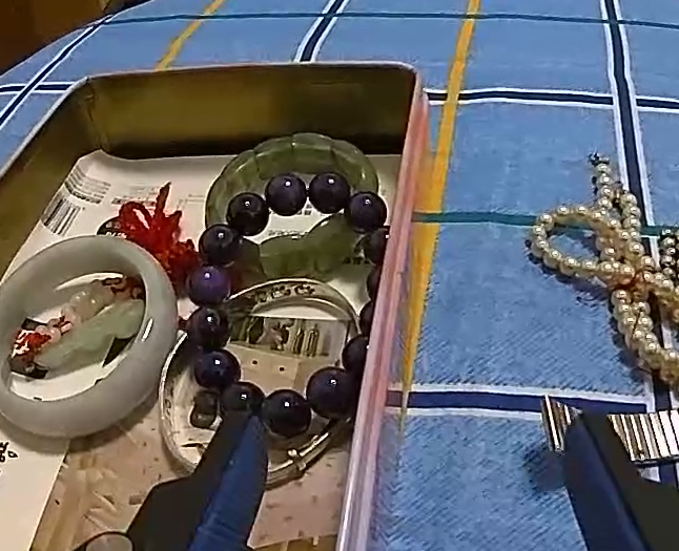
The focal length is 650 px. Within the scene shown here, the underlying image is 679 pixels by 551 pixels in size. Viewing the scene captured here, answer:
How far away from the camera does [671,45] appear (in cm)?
28.6

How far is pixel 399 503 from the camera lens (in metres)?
0.163

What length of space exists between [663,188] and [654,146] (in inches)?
0.99

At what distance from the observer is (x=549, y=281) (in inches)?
8.14

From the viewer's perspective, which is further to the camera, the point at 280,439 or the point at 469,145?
the point at 469,145

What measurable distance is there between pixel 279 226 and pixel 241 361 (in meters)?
0.047

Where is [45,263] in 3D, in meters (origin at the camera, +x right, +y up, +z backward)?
(-0.104, 0.003, -0.211)

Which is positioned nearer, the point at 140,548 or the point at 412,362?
the point at 140,548

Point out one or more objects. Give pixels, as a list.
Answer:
- dark bead bracelet (291, 311)

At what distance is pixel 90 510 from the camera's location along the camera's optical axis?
16.6 cm

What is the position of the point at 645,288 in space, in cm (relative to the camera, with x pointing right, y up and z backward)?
(9.8, -0.5, -19.1)

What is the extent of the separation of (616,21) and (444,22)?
0.312ft

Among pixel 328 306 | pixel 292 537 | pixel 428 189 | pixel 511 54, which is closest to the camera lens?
pixel 292 537

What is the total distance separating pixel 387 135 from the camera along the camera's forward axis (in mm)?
246

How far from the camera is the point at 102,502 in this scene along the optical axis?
0.168m

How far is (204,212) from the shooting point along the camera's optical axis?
25.0 cm

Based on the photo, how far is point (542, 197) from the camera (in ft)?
0.770

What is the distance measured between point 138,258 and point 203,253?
0.94 inches
